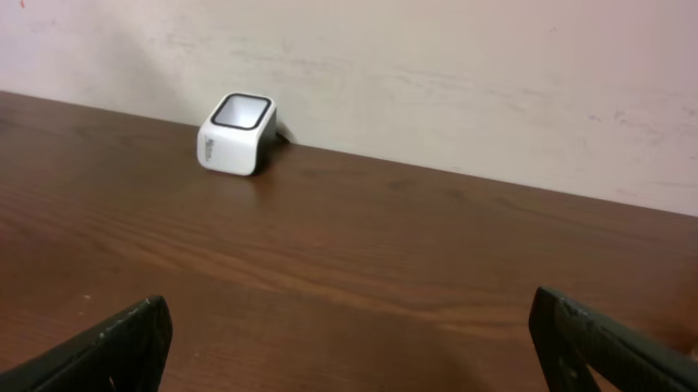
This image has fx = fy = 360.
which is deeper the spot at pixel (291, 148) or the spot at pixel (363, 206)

the spot at pixel (291, 148)

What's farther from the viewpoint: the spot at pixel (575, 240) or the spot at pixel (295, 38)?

the spot at pixel (295, 38)

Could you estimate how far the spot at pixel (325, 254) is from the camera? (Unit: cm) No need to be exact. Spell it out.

thirty-eight centimetres

